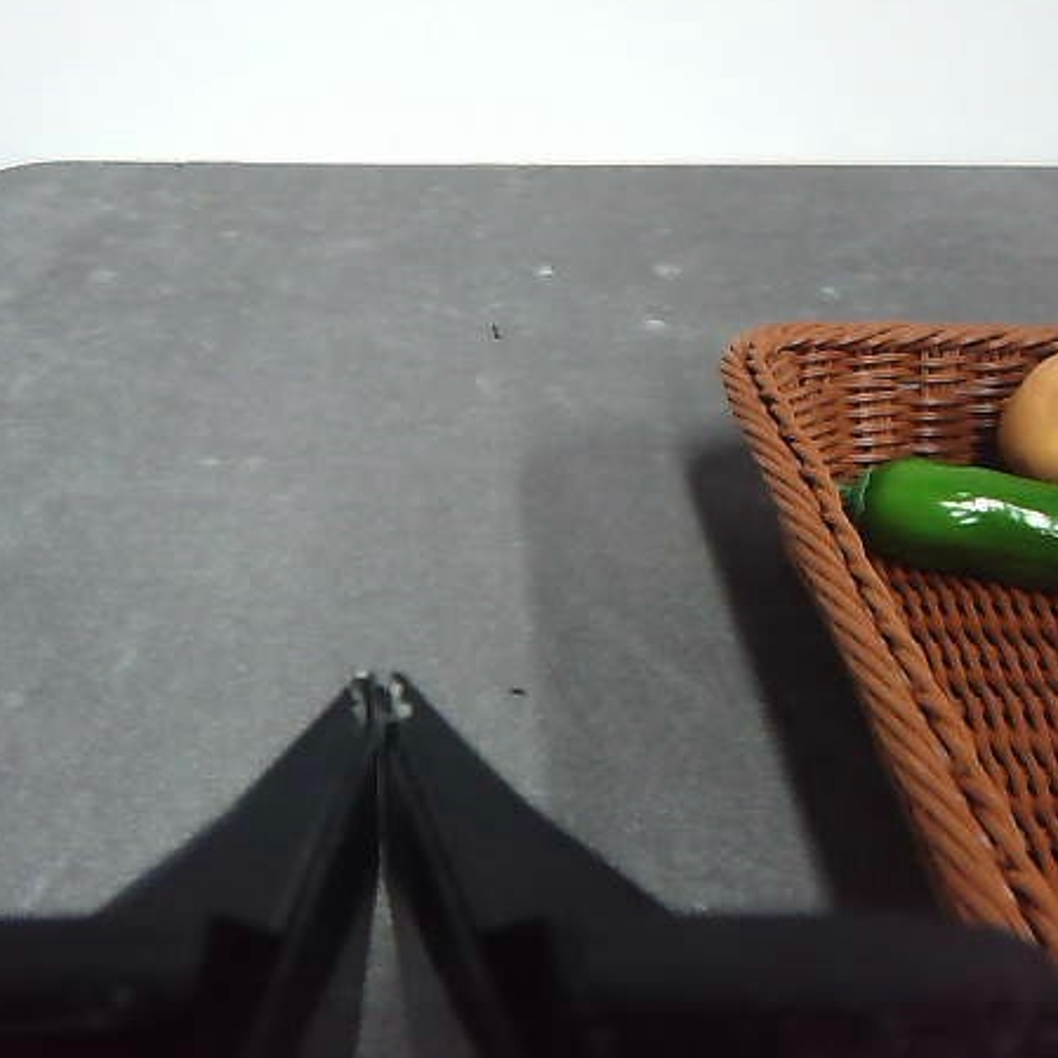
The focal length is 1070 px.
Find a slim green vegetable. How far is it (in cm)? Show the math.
Position in the image: (941, 517)
Endpoints: (974, 573), (994, 471)
Size in pixels = sqrt((994 - 974)**2 + (573 - 471)**2) = 104 px
Physical size ~ 3.1 cm
Distance = focal length * physical size / size in pixels = 1070 * 3.1 / 104 = 31.9 cm
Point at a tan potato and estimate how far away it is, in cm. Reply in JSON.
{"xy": [1056, 434], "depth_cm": 31.7}
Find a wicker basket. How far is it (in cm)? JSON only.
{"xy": [983, 679], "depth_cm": 28.8}
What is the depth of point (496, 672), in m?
0.310
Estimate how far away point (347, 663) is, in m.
0.315
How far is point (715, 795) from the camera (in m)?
0.272
